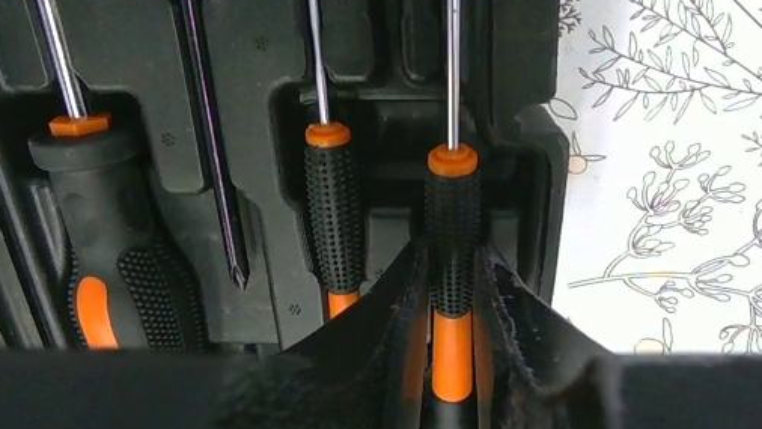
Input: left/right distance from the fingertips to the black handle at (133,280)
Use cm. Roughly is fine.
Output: Approximately 8 centimetres left.
